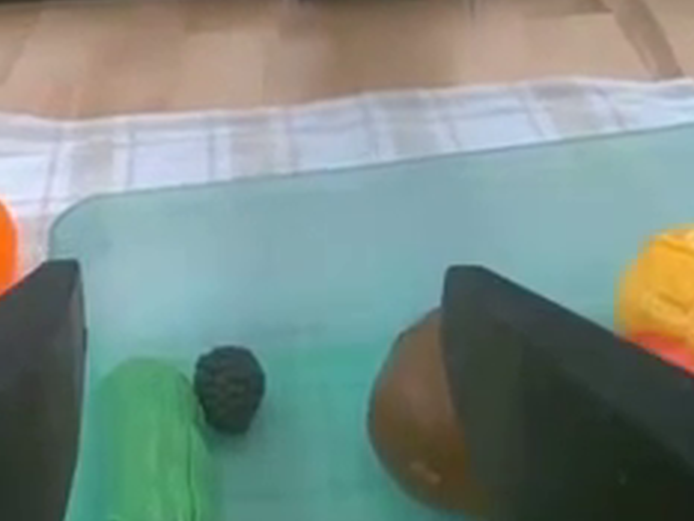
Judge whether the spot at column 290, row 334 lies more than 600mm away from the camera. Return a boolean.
False
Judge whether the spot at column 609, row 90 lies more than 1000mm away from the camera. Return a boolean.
False
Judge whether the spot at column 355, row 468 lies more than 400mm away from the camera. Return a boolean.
False
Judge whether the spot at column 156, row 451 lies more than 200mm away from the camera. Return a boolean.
True
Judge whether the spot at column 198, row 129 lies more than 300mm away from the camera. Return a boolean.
True
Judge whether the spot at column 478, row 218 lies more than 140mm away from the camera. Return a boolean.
True
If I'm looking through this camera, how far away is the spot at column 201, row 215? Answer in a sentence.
The spot at column 201, row 215 sits about 313mm away.
